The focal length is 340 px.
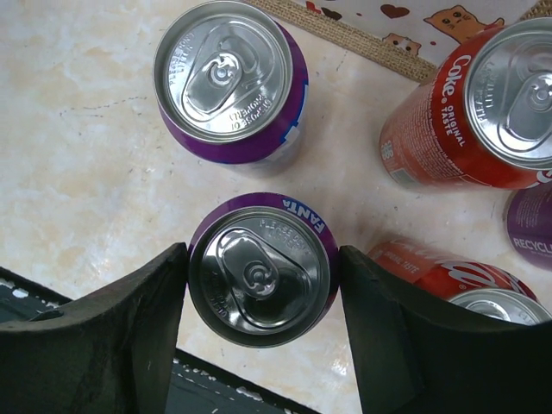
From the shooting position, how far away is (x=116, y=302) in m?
0.09

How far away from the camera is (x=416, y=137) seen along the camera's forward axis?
15.6 centimetres

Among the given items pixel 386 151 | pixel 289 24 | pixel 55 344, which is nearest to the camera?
pixel 55 344

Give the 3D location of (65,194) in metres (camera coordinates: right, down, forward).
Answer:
(-0.158, -0.012, 0.253)

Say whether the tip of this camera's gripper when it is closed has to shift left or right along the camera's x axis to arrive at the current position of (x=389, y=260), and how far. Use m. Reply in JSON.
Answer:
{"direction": "right", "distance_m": 0.067}

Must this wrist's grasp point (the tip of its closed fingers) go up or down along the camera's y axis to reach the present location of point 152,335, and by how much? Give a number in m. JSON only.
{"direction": "down", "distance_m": 0.022}

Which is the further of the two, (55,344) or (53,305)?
(53,305)

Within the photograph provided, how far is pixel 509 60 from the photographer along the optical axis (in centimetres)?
11.8

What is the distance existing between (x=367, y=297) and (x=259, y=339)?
0.146ft

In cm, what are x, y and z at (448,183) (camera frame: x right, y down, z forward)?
(8.2, -1.3, 15.9)

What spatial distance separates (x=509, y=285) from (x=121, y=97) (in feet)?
0.86

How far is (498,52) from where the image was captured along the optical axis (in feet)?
0.39

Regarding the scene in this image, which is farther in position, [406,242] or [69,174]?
[69,174]

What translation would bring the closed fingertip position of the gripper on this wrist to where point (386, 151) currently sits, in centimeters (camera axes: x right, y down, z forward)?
(7.3, -5.7, 6.2)

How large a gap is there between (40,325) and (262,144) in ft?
0.31

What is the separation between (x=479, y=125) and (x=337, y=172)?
12.0 centimetres

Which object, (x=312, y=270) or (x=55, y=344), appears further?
(x=312, y=270)

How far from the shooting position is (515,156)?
120 millimetres

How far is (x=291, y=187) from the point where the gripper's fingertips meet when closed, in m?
0.10

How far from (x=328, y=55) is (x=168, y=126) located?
0.14 m

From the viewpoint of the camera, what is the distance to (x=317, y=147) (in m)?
0.24

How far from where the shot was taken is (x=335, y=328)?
0.783 ft

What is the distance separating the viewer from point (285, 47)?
12.6 centimetres

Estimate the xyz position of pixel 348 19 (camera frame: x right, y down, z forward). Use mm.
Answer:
(46, -122, 215)

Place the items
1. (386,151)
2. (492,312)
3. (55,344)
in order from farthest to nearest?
(386,151)
(492,312)
(55,344)

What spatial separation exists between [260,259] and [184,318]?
148mm

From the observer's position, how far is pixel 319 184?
238 mm
